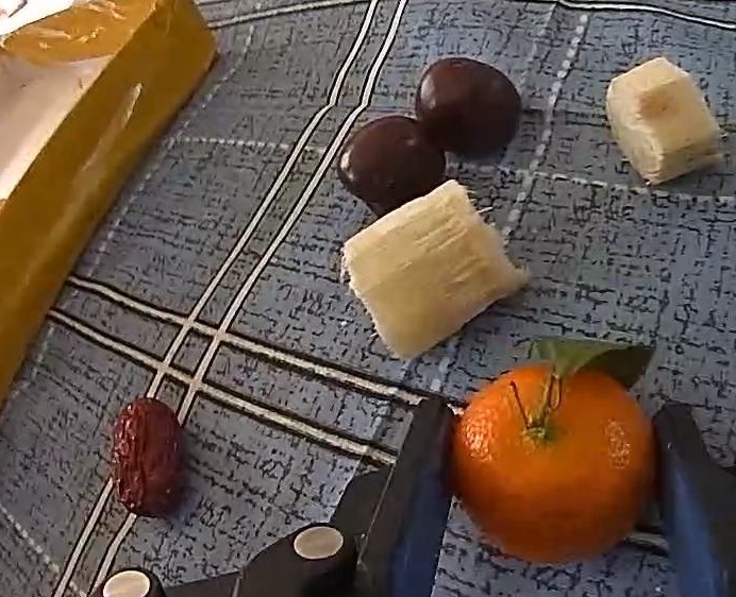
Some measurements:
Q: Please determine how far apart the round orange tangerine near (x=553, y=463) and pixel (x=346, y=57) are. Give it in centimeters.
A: I get 17.9 centimeters.
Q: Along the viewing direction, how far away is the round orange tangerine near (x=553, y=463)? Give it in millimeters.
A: Somewhere near 98 millimeters.
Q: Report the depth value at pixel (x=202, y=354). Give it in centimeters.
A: Close to 18.5 centimeters.
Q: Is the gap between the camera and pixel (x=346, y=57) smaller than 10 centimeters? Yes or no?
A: No
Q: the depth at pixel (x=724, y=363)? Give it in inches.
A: 4.7 inches, roughly.
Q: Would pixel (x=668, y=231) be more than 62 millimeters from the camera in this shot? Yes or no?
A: Yes
